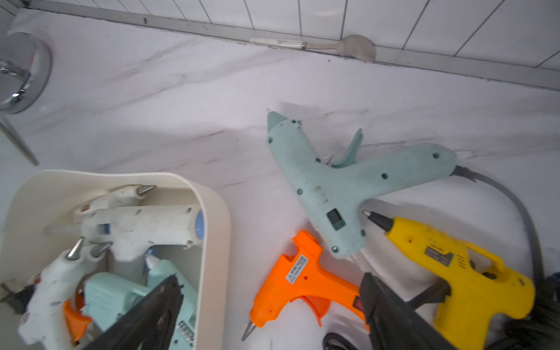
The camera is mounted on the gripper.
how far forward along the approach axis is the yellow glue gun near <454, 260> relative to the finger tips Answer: 6.0cm
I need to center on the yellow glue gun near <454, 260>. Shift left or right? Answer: right
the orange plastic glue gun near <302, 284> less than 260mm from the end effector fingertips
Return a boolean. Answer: true
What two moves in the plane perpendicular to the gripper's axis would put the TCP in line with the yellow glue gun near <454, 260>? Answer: 15.7cm right, then 5.0cm down
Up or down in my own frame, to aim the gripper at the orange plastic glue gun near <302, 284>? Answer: down
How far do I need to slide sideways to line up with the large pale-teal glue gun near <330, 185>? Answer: 5.4cm right
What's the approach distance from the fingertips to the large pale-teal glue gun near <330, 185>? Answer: 10.5cm
